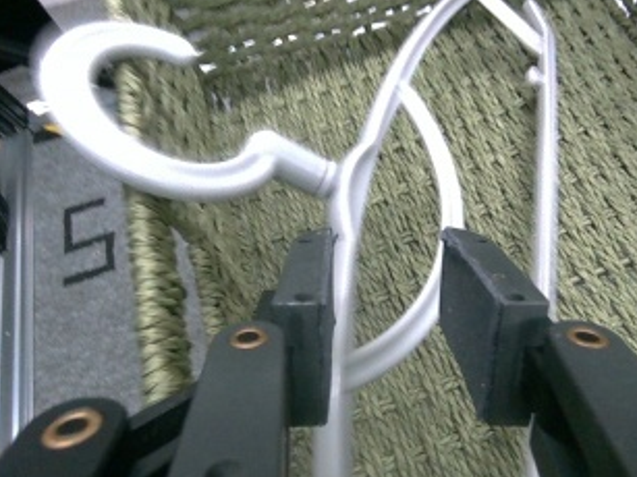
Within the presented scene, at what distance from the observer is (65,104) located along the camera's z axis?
9.1cm

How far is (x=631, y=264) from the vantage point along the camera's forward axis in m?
0.194

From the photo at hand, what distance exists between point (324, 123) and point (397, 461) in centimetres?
17.4

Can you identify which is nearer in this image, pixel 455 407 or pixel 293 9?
pixel 455 407

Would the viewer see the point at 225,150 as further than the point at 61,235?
No

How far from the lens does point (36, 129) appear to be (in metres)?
1.198

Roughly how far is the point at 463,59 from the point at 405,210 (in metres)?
0.106

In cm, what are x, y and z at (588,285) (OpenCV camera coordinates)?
(12.2, 2.1, 19.4)

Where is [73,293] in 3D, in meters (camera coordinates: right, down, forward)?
(-0.516, 0.116, 0.992)

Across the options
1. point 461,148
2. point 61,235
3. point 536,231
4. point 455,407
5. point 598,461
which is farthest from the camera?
point 61,235

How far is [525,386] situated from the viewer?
7.7 centimetres

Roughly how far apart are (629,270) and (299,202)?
159mm

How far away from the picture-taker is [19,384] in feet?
2.832

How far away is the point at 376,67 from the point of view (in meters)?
0.264

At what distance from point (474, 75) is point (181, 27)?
161mm

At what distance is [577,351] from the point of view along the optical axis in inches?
2.61

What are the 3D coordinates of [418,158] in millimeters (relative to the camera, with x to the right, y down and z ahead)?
(53, -43, 236)

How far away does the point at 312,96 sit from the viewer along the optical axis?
262 mm

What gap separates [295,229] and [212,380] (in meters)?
0.165

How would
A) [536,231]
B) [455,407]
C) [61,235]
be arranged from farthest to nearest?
[61,235] > [536,231] > [455,407]

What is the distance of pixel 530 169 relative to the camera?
0.223 m

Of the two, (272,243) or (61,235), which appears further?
(61,235)
